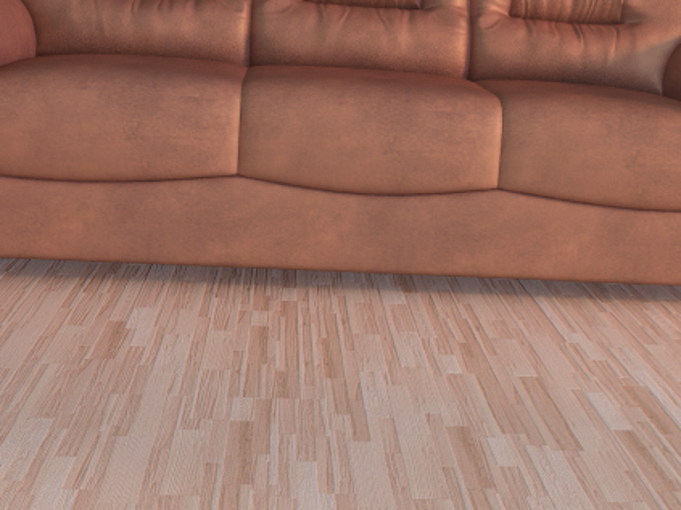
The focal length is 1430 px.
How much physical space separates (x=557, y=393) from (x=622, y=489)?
18.5 inches

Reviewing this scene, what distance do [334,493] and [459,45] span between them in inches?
75.8

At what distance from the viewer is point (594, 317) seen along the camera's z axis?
3.02 meters

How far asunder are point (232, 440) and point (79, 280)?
1.10m

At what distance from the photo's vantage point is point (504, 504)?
75.1 inches

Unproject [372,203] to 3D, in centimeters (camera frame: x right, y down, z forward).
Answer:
(7, -11, 310)

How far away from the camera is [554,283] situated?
3352mm

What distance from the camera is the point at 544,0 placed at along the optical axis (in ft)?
12.2

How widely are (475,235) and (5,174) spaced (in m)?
0.99

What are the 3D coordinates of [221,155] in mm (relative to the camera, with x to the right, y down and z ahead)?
(-248, -211, 3055)

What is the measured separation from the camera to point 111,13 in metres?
3.58

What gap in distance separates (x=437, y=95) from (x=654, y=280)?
2.10 ft

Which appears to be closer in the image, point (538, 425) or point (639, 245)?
point (538, 425)

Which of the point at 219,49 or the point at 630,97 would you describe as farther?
the point at 219,49

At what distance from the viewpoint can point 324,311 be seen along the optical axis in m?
2.96

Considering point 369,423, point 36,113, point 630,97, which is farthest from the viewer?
point 630,97

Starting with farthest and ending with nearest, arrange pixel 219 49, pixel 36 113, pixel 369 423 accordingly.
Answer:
pixel 219 49
pixel 36 113
pixel 369 423

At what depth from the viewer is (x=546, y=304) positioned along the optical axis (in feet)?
10.2

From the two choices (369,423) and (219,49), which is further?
(219,49)

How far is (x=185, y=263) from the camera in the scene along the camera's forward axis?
311cm

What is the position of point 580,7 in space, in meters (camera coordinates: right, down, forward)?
(0.64, -0.66, 3.74)

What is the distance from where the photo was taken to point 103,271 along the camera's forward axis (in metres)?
3.25

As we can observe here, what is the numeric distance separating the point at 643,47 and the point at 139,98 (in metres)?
1.38
